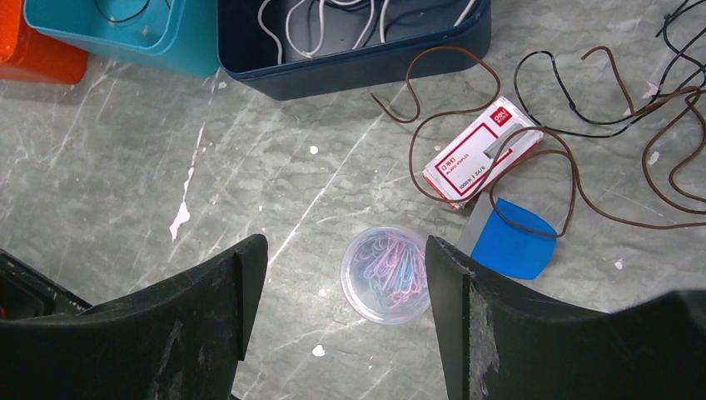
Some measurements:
The orange tray at pixel (37,58) is positioned to the gripper's left.
The navy tray at pixel (344,68) is located 5 inches from the end effector's fingertips.
The teal bin at pixel (162,39) is located 9 inches from the end effector's fingertips.
